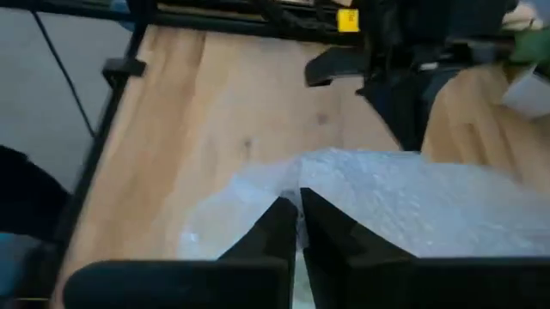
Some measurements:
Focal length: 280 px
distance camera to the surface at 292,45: 46.7 cm
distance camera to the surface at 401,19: 23.0 cm
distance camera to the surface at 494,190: 37.4 cm
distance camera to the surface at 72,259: 28.7 cm
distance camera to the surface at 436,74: 23.7 cm
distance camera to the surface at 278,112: 40.1 cm
